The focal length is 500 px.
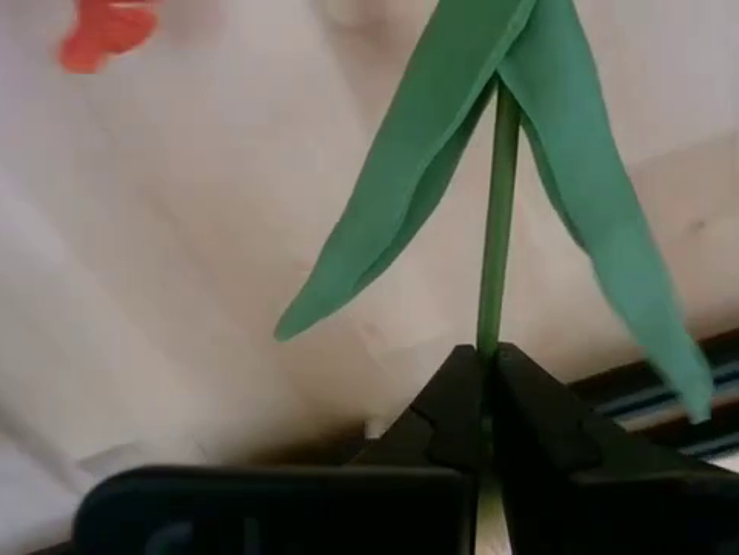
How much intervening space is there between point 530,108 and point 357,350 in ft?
0.613

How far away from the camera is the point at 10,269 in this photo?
0.777ft

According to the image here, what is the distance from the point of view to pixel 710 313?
0.235 metres

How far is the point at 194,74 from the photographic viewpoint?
193 mm

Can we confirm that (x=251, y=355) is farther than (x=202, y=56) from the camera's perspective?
Yes

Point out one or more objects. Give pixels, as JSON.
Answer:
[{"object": "flower stalk", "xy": [496, 202]}]

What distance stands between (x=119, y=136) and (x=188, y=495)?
7.93 inches

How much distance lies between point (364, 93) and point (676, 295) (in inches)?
6.92

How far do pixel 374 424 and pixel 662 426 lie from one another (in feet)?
0.517

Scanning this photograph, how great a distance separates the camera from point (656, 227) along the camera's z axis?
214 mm

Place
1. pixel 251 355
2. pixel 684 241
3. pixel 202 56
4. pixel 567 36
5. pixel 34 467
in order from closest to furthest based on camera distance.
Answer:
pixel 567 36 < pixel 202 56 < pixel 684 241 < pixel 251 355 < pixel 34 467

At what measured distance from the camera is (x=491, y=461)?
90 mm

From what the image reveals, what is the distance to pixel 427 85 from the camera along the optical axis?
0.264ft

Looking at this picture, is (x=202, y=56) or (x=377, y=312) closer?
(x=202, y=56)

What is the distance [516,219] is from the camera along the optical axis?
21.5 centimetres

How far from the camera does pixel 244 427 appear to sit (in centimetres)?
28.0

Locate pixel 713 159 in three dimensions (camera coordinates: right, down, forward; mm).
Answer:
(147, -50, 198)

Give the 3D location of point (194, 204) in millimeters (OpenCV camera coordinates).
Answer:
(-73, -31, 219)
